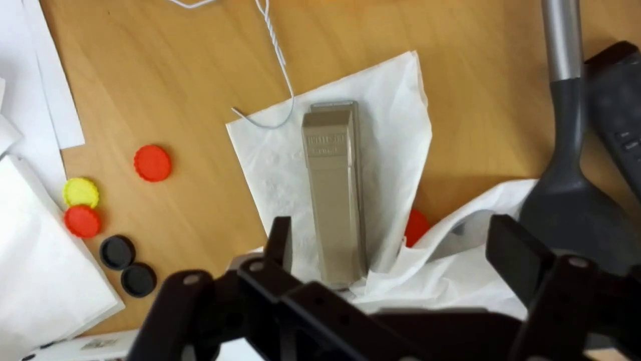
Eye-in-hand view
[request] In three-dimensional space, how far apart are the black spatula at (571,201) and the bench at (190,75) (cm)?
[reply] 31
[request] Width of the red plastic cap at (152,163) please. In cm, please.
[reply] 4
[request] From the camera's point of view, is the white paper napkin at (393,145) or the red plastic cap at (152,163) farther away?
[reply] red plastic cap
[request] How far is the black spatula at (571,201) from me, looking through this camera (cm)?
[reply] 27
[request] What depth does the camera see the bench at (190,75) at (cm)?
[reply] 31
